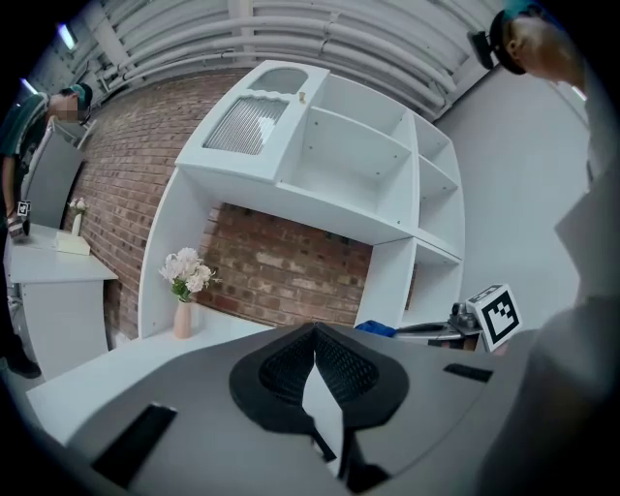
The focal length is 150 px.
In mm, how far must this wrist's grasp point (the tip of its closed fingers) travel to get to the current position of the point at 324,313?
569

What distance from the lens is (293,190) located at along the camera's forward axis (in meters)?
0.331

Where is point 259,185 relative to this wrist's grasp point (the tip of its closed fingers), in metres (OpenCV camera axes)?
(-0.145, -0.216, 0.227)

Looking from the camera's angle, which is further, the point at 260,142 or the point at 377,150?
the point at 377,150

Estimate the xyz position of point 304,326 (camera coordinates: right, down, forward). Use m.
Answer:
(-0.007, 0.057, 0.102)

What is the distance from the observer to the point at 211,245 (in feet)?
1.871

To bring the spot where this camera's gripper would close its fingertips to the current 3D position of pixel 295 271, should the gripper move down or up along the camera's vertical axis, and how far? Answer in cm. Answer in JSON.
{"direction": "down", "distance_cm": 3.8}

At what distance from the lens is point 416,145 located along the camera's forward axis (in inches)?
16.70

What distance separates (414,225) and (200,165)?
1.985 ft

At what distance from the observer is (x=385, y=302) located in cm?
42.9

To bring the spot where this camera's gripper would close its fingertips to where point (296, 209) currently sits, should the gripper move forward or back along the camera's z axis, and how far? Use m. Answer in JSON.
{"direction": "forward", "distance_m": 0.331}

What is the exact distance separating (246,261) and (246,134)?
466mm

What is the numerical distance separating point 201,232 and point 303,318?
0.552 metres

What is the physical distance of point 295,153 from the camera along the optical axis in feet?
1.475

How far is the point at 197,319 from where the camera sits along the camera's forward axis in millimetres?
458

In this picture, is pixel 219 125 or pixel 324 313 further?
pixel 324 313

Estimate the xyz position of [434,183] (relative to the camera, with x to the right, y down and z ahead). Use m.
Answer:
(0.533, -0.297, 0.510)

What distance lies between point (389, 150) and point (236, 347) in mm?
658

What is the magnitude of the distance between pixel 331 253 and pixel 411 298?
1.467 feet

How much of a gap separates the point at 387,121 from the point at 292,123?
564mm

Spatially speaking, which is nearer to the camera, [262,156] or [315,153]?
[262,156]

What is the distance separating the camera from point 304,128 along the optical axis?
0.432 metres

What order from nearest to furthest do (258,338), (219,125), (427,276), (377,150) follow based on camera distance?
(258,338) → (219,125) → (377,150) → (427,276)

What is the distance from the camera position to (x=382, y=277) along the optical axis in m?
0.483

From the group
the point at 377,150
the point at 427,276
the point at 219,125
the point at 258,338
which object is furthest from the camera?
the point at 427,276

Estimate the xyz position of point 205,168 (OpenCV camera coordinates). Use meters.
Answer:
(-0.270, -0.206, 0.290)

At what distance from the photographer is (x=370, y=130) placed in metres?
0.396
